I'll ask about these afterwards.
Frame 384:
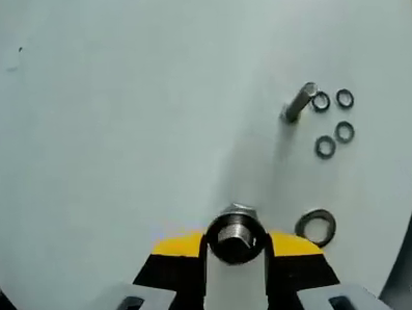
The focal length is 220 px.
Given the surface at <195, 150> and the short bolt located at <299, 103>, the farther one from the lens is the surface at <195, 150>.
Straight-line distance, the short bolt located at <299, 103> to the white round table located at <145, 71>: 14 centimetres.
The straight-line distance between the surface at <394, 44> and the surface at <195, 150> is 24 centimetres.
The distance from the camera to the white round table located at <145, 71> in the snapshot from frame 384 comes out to 20 centimetres.
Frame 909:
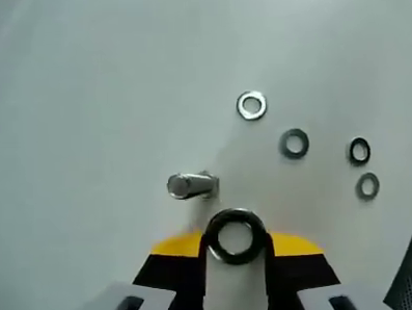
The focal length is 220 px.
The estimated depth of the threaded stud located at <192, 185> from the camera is 8 centimetres.
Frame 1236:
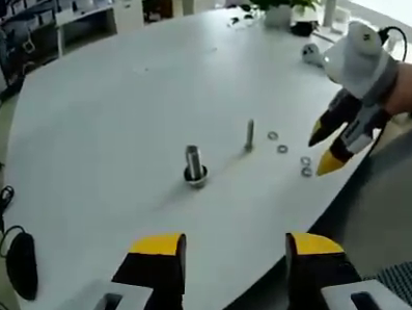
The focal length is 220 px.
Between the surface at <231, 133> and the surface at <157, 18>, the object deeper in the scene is the surface at <157, 18>.
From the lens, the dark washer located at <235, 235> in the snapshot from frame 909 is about 13 centimetres away.
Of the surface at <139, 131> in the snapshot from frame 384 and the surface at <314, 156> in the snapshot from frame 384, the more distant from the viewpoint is the surface at <139, 131> in the snapshot from frame 384.
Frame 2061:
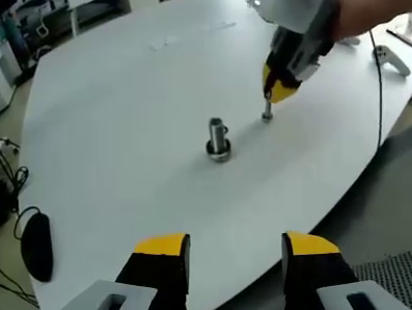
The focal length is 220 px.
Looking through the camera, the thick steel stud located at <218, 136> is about 29 centimetres away.
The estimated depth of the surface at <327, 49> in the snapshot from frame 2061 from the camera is 21 centimetres.
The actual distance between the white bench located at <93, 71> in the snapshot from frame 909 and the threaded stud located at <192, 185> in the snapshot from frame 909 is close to 15 centimetres.
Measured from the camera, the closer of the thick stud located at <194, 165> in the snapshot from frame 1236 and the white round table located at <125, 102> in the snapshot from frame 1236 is the thick stud.
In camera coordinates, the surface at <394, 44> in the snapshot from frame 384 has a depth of 15 centimetres.
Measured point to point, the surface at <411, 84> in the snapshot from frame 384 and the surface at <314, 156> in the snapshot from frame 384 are 15 centimetres apart.
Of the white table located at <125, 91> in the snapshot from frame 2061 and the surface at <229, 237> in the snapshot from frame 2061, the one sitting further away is the white table located at <125, 91> in the snapshot from frame 2061.
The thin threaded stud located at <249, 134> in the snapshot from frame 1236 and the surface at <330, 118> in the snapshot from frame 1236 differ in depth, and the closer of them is the surface at <330, 118> in the snapshot from frame 1236.
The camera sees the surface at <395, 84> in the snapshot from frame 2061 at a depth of 39 centimetres.
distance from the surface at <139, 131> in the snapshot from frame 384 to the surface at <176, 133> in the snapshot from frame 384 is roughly 4 centimetres
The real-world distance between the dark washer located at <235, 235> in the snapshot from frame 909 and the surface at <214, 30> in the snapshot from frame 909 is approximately 15 centimetres.
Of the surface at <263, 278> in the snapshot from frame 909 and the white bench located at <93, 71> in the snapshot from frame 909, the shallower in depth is the surface at <263, 278> in the snapshot from frame 909.
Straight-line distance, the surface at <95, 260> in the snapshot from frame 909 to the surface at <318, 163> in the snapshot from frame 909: 18 centimetres.
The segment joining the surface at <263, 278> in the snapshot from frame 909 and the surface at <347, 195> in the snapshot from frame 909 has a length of 8 centimetres.
